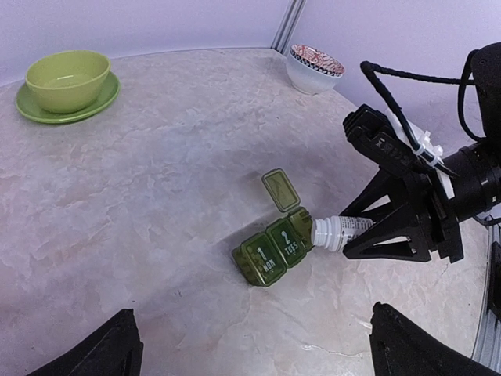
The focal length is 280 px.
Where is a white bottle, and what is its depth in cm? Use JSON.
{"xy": [333, 233], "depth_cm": 23.6}
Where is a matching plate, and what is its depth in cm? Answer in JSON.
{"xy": [27, 106], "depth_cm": 25.9}
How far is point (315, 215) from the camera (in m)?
0.306
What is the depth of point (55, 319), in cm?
15.0
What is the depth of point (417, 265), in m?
0.304
